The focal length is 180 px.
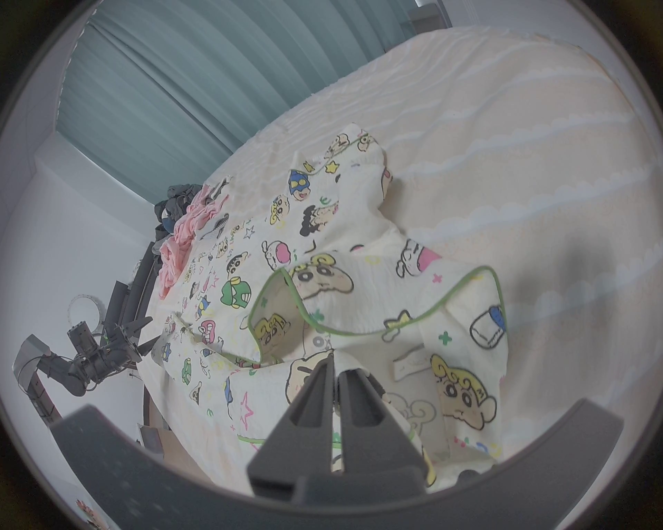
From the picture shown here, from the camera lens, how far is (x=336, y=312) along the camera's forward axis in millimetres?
87

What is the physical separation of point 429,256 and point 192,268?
0.53m

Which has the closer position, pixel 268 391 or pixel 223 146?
pixel 268 391

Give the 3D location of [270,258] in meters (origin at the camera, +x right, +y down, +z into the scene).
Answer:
(-0.078, -0.009, 0.225)

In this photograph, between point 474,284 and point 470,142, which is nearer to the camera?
point 474,284

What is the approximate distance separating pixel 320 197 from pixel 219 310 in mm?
218

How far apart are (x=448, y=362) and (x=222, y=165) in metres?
1.56

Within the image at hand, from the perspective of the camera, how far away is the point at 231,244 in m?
0.30

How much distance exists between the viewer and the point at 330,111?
1.325 ft

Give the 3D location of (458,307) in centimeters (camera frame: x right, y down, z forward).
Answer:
(8.5, 2.8, 10.3)

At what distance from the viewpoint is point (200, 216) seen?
50.0cm

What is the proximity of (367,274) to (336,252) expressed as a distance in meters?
0.03

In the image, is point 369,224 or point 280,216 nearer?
point 369,224

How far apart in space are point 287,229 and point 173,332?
36.2 centimetres

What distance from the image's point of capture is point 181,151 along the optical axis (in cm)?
117.6

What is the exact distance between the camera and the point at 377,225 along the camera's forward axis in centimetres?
13.2

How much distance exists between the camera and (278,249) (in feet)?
0.74

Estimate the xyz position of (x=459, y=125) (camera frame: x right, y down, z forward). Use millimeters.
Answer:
(147, -161, 143)

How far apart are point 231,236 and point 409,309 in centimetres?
32.6

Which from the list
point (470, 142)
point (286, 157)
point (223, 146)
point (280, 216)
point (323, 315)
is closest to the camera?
point (323, 315)

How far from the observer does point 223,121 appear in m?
1.03

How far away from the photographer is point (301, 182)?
251 millimetres

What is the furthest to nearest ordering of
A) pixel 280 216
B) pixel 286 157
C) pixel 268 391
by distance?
pixel 286 157, pixel 280 216, pixel 268 391
